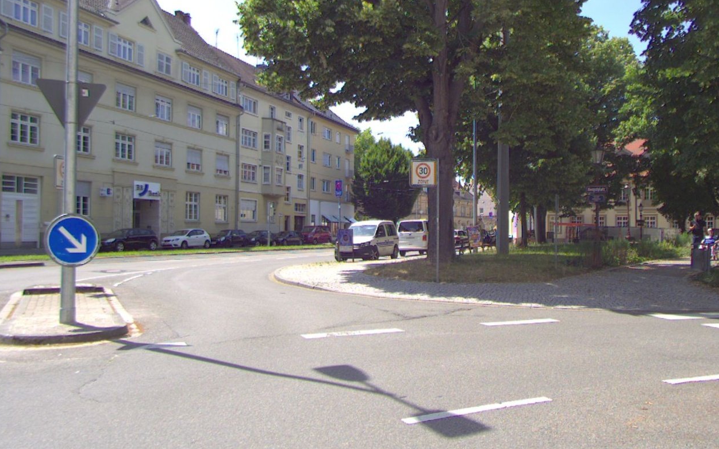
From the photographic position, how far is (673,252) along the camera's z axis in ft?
75.3

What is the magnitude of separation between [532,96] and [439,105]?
2559 mm

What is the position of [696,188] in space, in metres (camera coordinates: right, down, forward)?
(24.81, -2.55, 41.13)

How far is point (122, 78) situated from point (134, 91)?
1263mm

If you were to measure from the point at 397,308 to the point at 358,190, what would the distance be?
184 ft

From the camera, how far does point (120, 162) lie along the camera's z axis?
130ft

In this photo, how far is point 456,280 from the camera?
44.1 ft

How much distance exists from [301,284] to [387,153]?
54.0 m

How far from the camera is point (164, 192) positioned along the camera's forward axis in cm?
4360

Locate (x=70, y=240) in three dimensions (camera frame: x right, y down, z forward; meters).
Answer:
(-3.76, 0.21, 7.46)

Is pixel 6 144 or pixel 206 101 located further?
pixel 206 101

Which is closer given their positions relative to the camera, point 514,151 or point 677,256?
point 677,256

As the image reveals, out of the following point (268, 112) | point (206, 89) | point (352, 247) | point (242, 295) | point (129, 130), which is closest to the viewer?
point (242, 295)

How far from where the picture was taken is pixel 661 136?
17.8m

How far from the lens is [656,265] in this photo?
17.5m

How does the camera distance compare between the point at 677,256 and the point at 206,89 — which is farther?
the point at 206,89

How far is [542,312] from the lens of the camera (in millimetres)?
9522

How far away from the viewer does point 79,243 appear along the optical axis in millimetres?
7525

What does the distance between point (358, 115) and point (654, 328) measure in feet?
54.0

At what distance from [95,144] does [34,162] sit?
456 centimetres

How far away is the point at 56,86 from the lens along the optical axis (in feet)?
115

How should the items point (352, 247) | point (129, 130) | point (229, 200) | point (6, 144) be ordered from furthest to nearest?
point (229, 200)
point (129, 130)
point (6, 144)
point (352, 247)

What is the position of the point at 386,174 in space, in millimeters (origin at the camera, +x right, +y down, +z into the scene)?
(3169, -5514, 65436)
